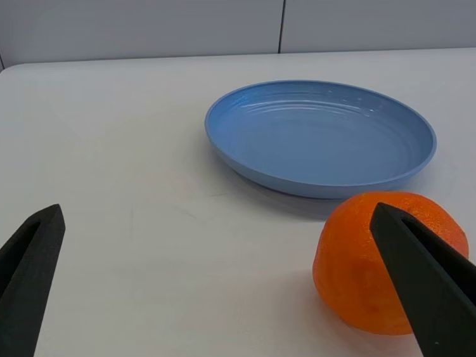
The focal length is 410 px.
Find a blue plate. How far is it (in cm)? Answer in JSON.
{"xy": [322, 140], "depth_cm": 39.3}
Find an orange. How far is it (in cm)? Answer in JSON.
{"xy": [351, 274], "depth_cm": 21.3}
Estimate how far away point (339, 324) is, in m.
0.241
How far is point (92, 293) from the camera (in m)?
0.265
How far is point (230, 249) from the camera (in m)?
0.292
